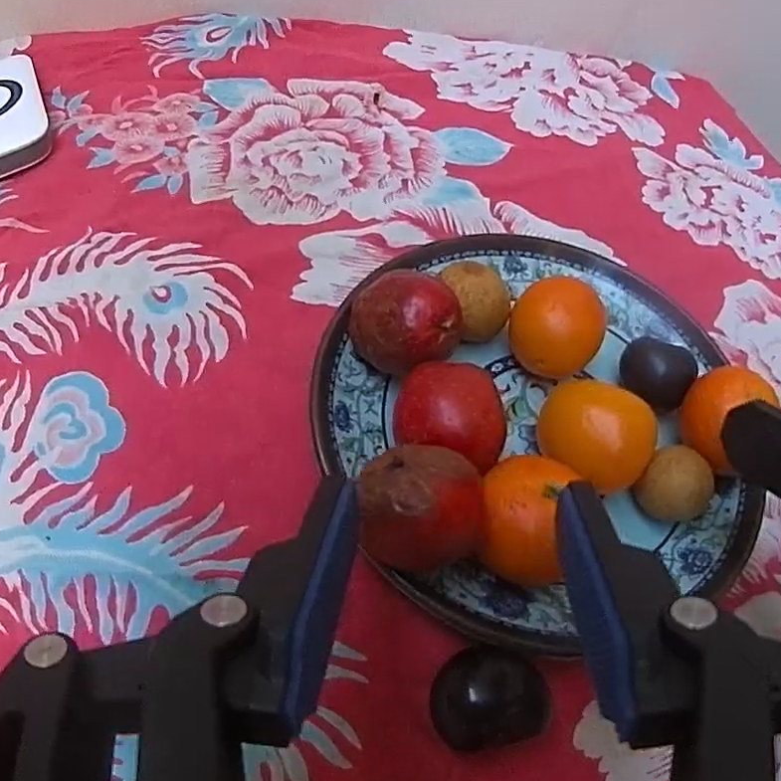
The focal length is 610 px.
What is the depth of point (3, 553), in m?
0.13
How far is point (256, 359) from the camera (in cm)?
18.3
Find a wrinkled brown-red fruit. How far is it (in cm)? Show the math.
Location: (403, 325)
Edges: (351, 341), (457, 299)
Span in pixels = √((457 - 351)² + (341 - 299)²) = 114 px
Actual span ≈ 3.2 cm
Depth = focal length · actual span / span in pixels = 610 · 3.2 / 114 = 17.1 cm
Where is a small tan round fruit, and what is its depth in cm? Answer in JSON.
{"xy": [674, 487], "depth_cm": 16.4}
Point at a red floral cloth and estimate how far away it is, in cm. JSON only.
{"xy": [49, 379], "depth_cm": 16.0}
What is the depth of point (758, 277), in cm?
27.7
